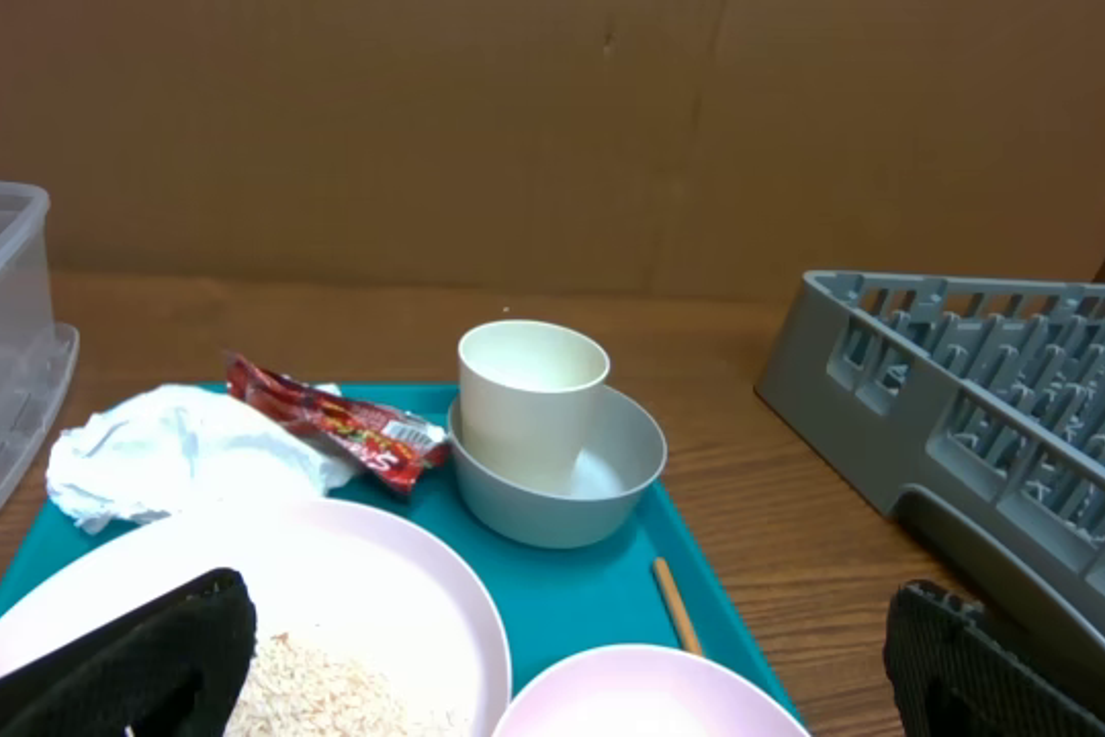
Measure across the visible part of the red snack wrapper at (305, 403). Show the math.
Physical size ≈ 12.7 cm
Edges: (228, 365), (431, 467)
Size in the image = √((431 − 228)² + (467 − 365)²) = 227 px
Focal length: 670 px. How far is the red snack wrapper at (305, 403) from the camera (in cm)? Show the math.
Distance from the camera = focal length × physical size / size in the image = 670 × 12.7 / 227 = 37.5 cm
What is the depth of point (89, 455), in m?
0.32
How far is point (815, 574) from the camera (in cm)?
37.0
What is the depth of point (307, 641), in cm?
26.4
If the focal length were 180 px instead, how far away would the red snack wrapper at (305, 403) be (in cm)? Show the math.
Distance from the camera = focal length × physical size / size in the image = 180 × 12.7 / 227 = 10.1 cm
